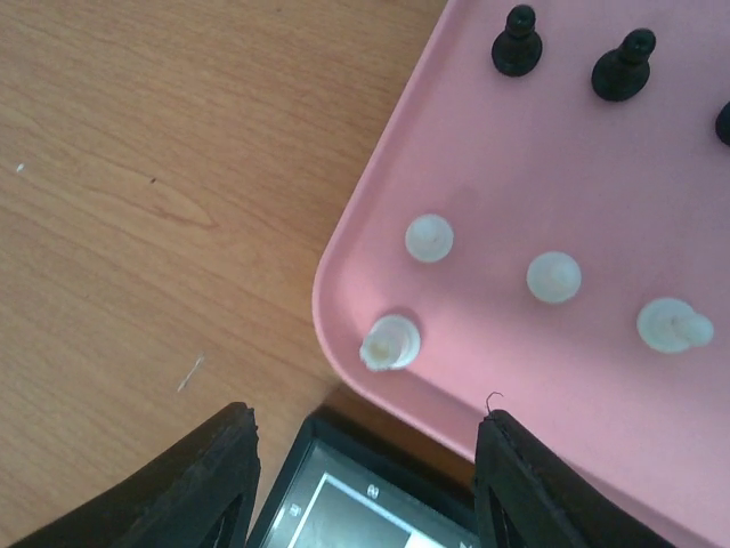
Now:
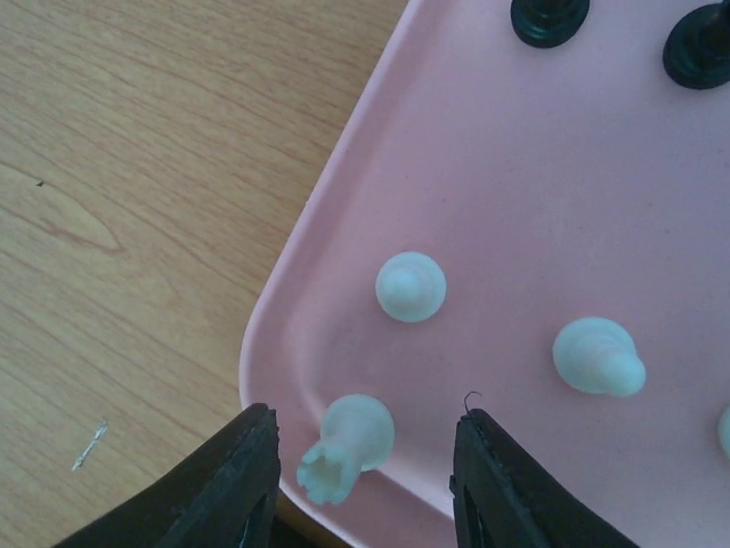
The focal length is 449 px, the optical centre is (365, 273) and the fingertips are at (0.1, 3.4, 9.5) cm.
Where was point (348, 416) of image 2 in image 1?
[387, 329]
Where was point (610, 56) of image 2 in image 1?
[558, 81]
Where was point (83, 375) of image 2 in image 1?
[186, 319]
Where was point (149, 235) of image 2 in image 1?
[237, 214]
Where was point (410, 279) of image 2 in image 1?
[429, 231]
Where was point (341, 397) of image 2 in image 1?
[382, 317]
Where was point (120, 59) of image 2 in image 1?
[214, 90]
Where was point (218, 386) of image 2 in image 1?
[290, 321]
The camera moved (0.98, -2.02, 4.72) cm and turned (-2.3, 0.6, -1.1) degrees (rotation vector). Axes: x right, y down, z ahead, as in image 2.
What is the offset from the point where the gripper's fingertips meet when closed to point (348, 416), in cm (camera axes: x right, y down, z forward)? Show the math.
Same point in image 1: (387, 329)
Lens distortion: small
Without the rotation = (387, 329) rotated by (2.3, -0.6, 1.1) degrees = (381, 311)
Parallax in y = 311 - 416 = -105 px
Pixels from centre = 311 - 273 = 38 px
Depth = (focal length * move down - pixels from centre * move ahead) / parallax = (449 * (-2.02) - 38 * 4.72) / (-105) = (-906.98 - 179.36) / (-105) = -1086.34 / (-105) = 10.3 cm
Right of the camera = (x - centre x) * depth / focal length = (348 - 365) * 10.3 / 449 = -0.4 cm
Down from the camera = (y - centre y) * depth / focal length = (416 - 273) * 10.3 / 449 = 3.3 cm
Offset = (right, down, depth) - fingertips = (-0.4, 3.3, 10.3) - (0.1, 3.4, 9.5) = (-0.5, -0.1, 0.8) cm
Between the fingers? maybe
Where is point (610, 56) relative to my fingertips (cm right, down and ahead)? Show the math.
Same point in image 1: (558, 81)
Lens distortion: small
Without the rotation = (558, 81) rotated by (2.3, -0.6, 1.1) degrees = (560, 64)
Parallax in x = 560 - 610 = -50 px
Pixels from centre = 560 - 365 = 195 px
Depth = (focal length * move right - pixels from centre * move ahead) / parallax = (449 * 0.98 - 195 * 4.72) / (-50) = (440.02 - 920.4) / (-50) = -480.38 / (-50) = 9.6 cm
Right of the camera = (x - centre x) * depth / focal length = (610 - 365) * 9.6 / 449 = 5.2 cm
Down from the camera = (y - centre y) * depth / focal length = (56 - 273) * 9.6 / 449 = -4.6 cm
Offset = (right, down, depth) - fingertips = (5.2, -4.6, 9.6) - (0.1, 3.4, 9.5) = (5.1, -8.0, 0.1) cm
Between the fingers? no
